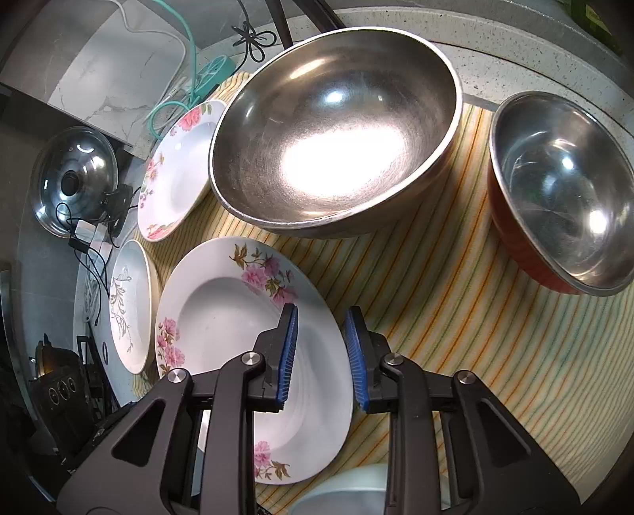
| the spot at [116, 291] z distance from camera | 29 cm. |
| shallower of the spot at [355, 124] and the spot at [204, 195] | The spot at [355, 124]. |
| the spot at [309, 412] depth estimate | 12 cm. |
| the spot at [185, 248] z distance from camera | 24 cm. |
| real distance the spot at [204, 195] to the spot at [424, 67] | 22 cm. |
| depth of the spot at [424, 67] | 9 cm. |
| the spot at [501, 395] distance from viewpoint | 10 cm. |
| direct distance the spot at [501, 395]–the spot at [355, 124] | 19 cm. |
